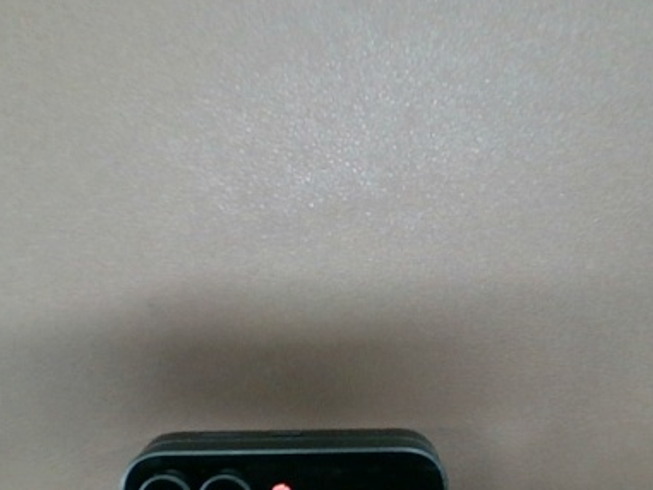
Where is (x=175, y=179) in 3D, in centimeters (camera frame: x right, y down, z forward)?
(-3.4, -1.5, 15.3)

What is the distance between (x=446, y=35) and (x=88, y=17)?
3.16 inches

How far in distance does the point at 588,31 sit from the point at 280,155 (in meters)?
0.074

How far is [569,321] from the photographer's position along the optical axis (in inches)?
6.03

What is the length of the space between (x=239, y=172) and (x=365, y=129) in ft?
0.099

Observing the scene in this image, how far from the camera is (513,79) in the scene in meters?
0.154

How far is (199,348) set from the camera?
0.503ft

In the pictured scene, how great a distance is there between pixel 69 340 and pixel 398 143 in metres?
0.089

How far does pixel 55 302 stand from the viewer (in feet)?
0.502

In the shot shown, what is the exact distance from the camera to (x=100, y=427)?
153mm

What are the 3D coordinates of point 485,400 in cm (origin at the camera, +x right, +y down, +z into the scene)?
(3.7, 3.6, 15.3)

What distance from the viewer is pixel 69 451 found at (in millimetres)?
153

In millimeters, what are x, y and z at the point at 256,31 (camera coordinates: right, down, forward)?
(-16, -47, 154)

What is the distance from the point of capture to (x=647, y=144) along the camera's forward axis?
0.154 m

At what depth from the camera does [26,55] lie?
0.503 ft

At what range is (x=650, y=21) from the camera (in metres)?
0.154

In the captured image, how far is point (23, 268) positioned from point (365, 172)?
0.082 metres

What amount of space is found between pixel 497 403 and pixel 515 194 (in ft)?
0.159
